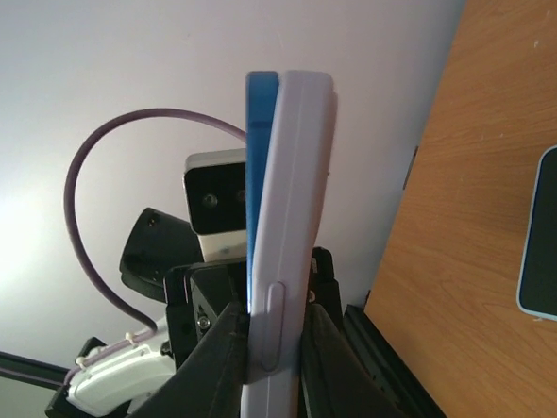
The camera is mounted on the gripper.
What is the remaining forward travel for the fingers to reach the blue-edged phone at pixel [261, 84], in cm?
Something like 1.8 cm.
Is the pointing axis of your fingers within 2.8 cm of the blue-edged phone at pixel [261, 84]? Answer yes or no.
No.
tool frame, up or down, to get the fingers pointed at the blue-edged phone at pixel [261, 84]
It's up in the gripper's frame.
